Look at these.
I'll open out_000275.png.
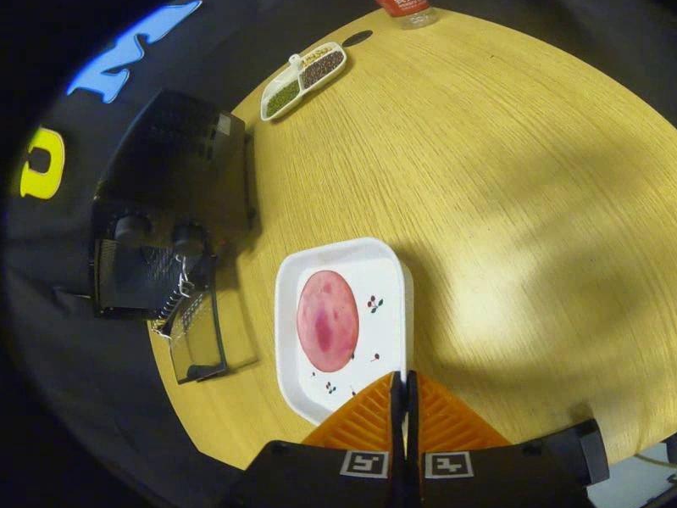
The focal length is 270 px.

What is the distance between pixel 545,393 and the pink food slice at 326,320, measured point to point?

16.1 centimeters

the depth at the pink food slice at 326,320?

20.4 centimeters

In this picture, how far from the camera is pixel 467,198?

15.6 centimeters

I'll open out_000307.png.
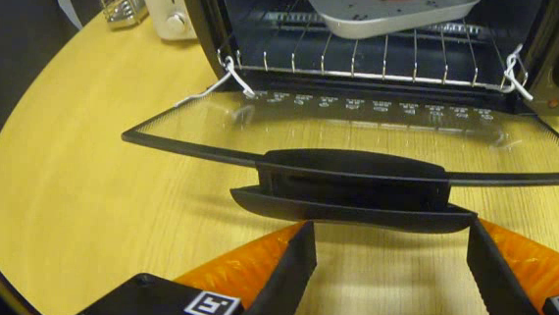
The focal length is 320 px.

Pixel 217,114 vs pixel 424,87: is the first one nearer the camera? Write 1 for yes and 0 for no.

0

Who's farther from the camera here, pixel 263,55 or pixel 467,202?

pixel 263,55

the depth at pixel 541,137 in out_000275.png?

12.7 centimeters

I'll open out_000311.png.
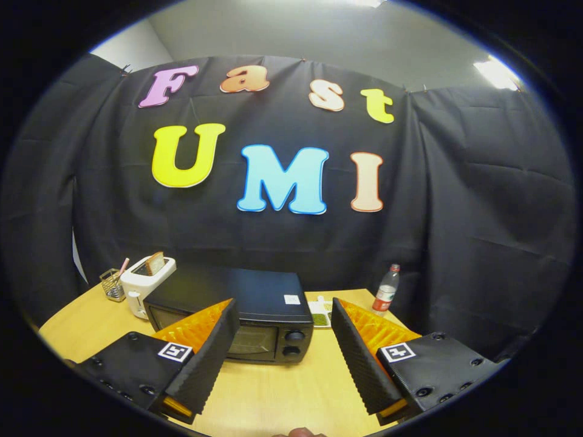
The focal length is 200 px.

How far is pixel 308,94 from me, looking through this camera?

76.0 centimeters

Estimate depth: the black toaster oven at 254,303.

33.6 centimeters

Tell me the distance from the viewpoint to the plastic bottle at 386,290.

54.3 centimeters

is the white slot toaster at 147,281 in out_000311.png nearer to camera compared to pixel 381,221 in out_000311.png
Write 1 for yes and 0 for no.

1

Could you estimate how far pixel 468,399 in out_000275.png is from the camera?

12.4 centimeters

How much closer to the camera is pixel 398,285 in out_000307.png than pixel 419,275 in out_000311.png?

63.6 centimeters

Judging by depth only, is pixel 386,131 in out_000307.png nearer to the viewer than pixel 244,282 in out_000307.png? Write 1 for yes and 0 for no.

0

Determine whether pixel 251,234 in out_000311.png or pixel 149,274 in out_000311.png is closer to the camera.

pixel 149,274 in out_000311.png

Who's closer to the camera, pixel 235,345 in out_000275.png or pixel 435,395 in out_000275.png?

pixel 435,395 in out_000275.png

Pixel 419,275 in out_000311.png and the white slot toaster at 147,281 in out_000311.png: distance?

114.0 centimeters

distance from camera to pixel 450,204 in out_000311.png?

66.6 centimeters

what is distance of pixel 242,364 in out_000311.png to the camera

30.3 centimeters

